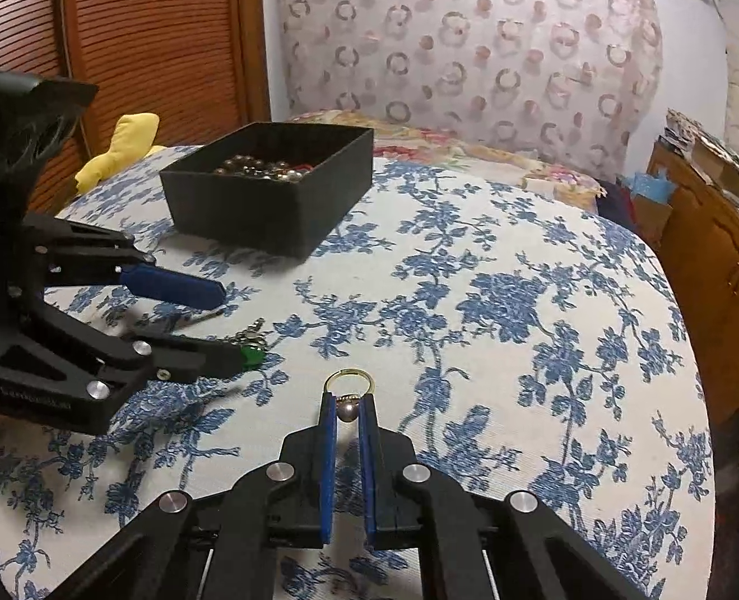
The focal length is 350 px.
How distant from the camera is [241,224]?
0.728 ft

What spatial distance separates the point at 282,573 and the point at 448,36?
2.191 metres

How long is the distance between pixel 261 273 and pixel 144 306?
83mm

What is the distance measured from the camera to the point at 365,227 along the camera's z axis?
0.257 m

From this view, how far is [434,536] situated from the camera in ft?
0.189

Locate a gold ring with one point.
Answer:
[348, 381]

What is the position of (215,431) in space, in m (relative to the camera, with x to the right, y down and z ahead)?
(-0.069, 0.059, 0.136)

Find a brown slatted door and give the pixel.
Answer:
(141,26)

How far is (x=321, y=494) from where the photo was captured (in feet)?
0.240

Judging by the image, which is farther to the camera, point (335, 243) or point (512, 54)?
point (512, 54)

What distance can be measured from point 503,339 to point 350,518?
12.2 cm

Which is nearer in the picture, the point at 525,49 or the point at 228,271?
the point at 228,271

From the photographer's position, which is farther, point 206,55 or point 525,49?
point 525,49

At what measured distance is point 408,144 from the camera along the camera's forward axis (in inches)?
48.46

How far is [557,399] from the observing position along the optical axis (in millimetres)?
151

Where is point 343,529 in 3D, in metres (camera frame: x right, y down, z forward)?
(-0.009, 0.086, 0.109)

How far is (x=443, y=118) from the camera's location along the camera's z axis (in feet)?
6.116

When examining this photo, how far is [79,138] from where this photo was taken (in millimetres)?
615

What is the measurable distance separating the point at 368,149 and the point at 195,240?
0.158m
